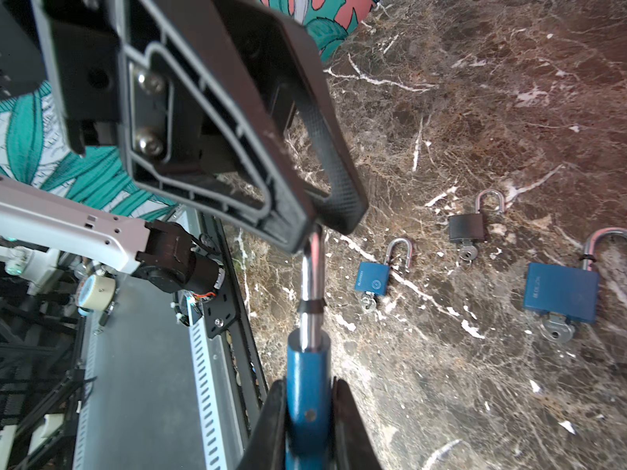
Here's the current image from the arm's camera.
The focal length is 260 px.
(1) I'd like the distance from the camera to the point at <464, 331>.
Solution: 26.1 centimeters.
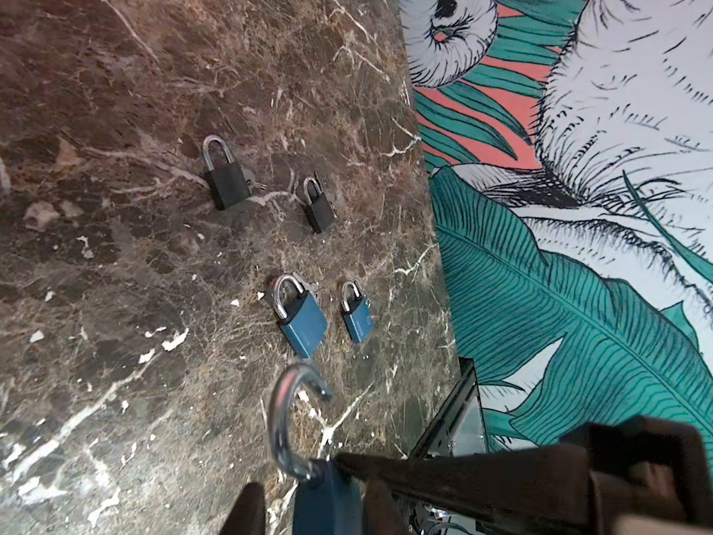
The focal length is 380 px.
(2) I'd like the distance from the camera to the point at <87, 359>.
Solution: 19.2 centimeters.
